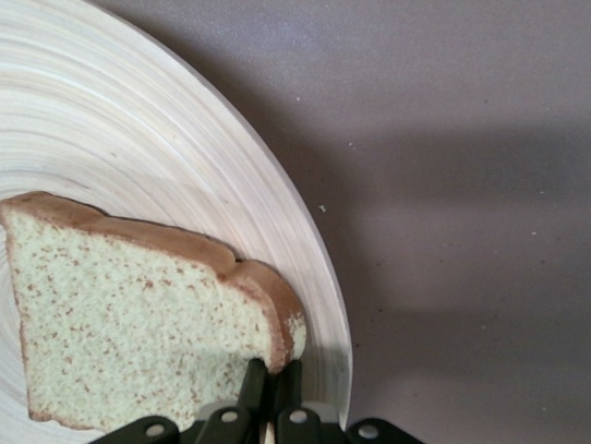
### I want to know how far the plate at pixel (117, 144) is from the camera. I need it in cm.
16.9

### Pick the nearer of the surface at (3, 172) and the surface at (109, 47).
surface at (109, 47)

### What's the depth to the surface at (4, 114)? I need it in cm.
17.5

### Camera distance of the surface at (177, 265)? I need it in cm.
15.1

### How far do you reckon the plate at pixel (117, 144) is from the surface at (4, 114)? I need it in cm.
5.1

